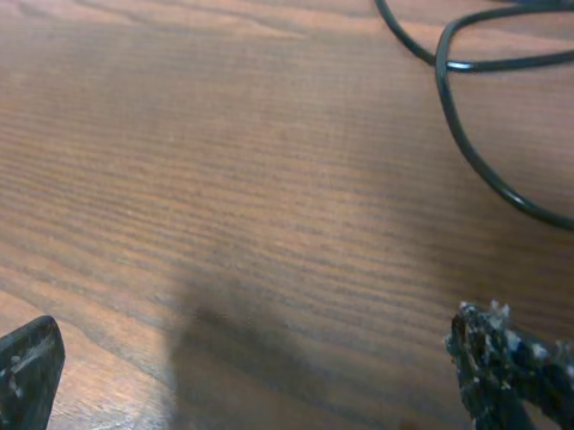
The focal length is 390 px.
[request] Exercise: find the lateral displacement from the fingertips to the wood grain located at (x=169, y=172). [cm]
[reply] Left: 3.5 centimetres
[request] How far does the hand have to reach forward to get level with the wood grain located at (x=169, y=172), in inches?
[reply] 3.6 inches
